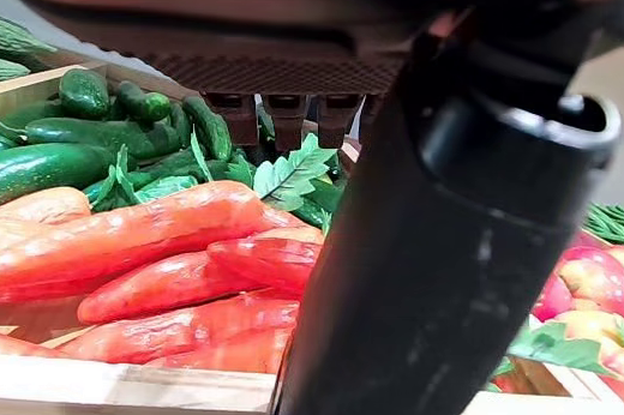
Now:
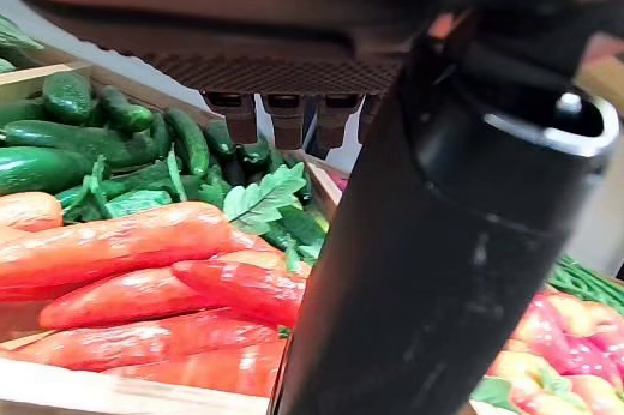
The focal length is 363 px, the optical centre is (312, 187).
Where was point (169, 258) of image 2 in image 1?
[204, 240]
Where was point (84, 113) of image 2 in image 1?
[102, 106]
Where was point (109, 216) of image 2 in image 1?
[138, 203]
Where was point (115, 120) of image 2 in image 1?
[135, 112]
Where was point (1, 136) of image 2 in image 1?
[23, 136]
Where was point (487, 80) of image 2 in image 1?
on the gripper
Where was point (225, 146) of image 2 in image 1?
hidden
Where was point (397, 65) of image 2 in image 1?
on the gripper
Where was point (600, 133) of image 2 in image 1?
on the gripper
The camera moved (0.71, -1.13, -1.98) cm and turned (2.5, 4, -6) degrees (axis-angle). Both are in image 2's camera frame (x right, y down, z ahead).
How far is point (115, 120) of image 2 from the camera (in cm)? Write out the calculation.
Same point in image 1: (135, 112)
Lens distortion: small
Corrected for the turn = (135, 112) rotated by (-2.5, -4, 6) degrees = (113, 106)
Shift in y = 106 - 120 = -14 px
Pixels from centre = 106 - 187 = -81 px
Depth = (focal length * move down - pixels from centre * move ahead) / shift = (363 * (-1.13) - (-81) * (-1.98)) / (-14) = (-410.19 - 160.38) / (-14) = -570.57 / (-14) = 40.8 cm
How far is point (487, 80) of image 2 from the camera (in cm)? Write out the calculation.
Same point in image 1: it moves with the camera, so can't triangulate
Depth by eye ~ 5.4 cm
